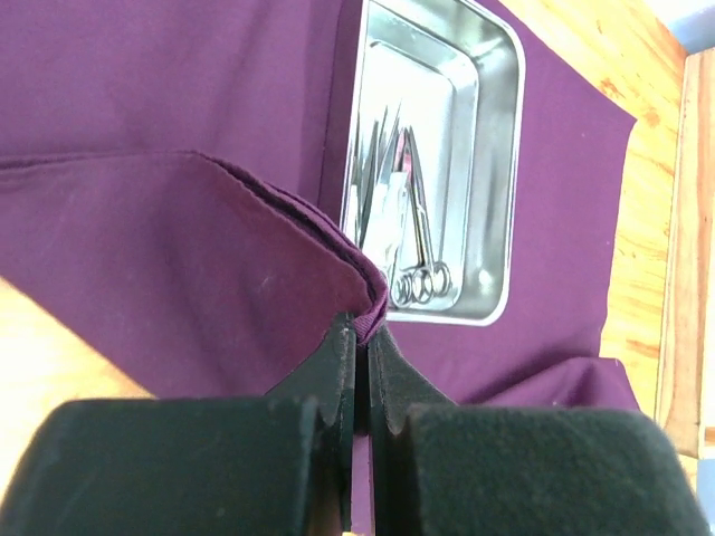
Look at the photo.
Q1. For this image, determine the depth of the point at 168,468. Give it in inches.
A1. 1.2in.

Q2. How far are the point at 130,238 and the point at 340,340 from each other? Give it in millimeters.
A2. 167mm.

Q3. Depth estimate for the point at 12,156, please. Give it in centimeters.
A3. 20.3cm.

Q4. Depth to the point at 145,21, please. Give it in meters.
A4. 0.236m.

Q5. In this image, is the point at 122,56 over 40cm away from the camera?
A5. No.

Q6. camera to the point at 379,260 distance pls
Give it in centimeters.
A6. 32.2cm.

